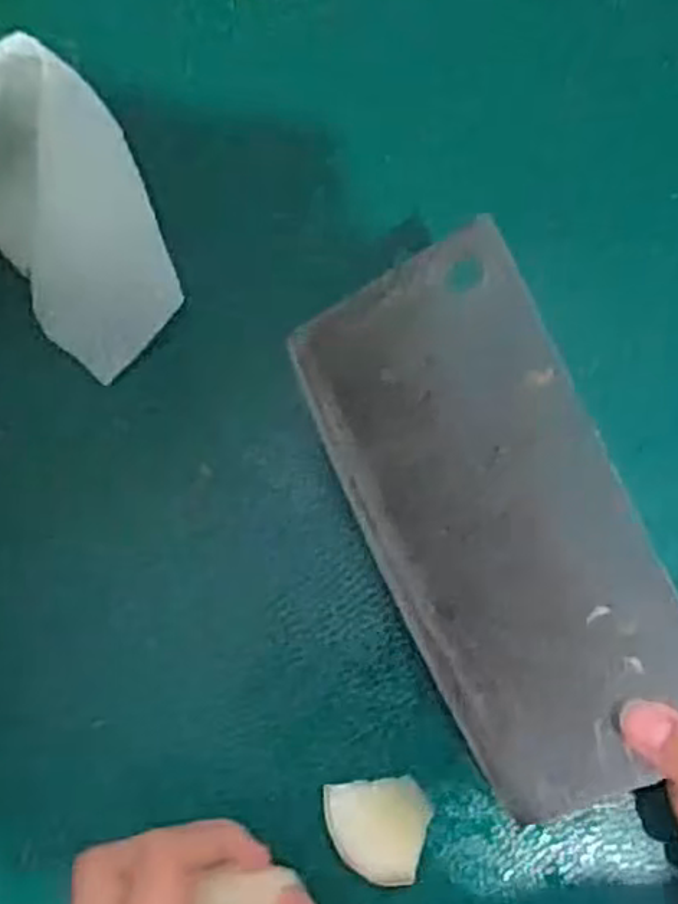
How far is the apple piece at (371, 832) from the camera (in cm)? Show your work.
Opposite edges: (322, 811), (434, 811)
Physical span ~ 3.9 cm
Span in the image = 434 - 322 = 112 px
Focal length ~ 940 px
Depth = focal length * physical span / span in the image = 940 * 3.9 / 112 = 32.7 cm
